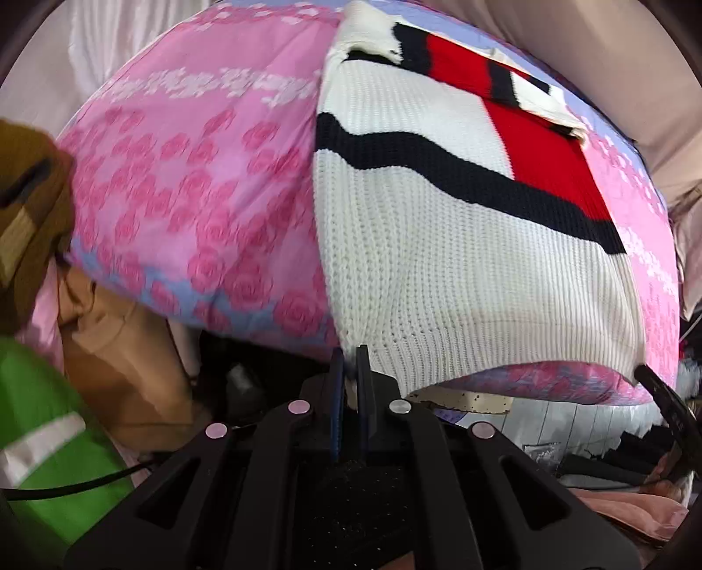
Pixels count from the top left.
Let me know the depth of the point at (556, 423).
=> approximately 31.7 in
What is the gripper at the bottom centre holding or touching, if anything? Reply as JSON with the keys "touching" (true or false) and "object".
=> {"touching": true, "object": "bottom edge of the knitted garment"}
How far back from the lens is the white ribbed knit sweater @ (461, 263)?
=> approximately 6.5 in
Please tell me the depth of the point at (432, 439) as seen from the camera.
=> approximately 2.4 in
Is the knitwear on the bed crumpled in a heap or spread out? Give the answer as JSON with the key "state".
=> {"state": "spread out"}
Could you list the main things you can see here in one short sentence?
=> I can see a knitted garment on a pink and blue floral bedspread, a black gripper, and brown and green fabric items on the left.
